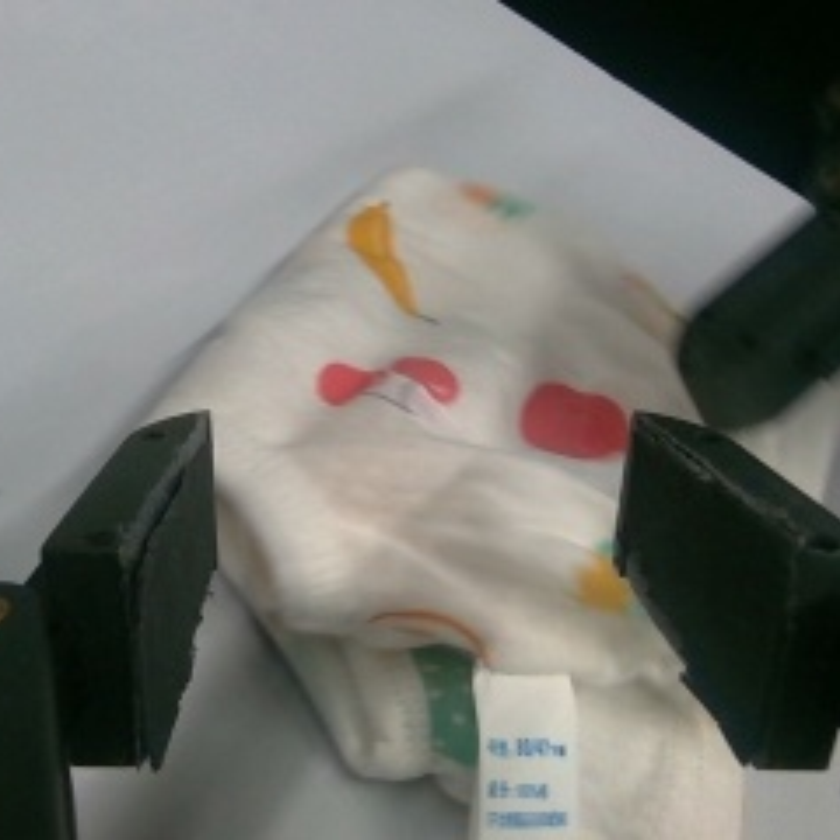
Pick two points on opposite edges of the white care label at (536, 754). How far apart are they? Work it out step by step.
Actual size ≈ 1.5 cm
Edge pixels: (481, 754), (579, 754)
Size in pixels = 579 − 481 = 98 px
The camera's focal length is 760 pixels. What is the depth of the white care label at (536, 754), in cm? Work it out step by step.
Depth = focal length × actual size ÷ size in pixels = 760 × 1.5 ÷ 98 = 11.6 cm
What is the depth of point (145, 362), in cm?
16.4
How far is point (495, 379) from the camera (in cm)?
17.6
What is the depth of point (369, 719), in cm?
12.6
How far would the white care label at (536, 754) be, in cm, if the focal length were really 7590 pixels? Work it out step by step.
Depth = focal length × actual size ÷ size in pixels = 7590 × 1.5 ÷ 98 = 116.2 cm
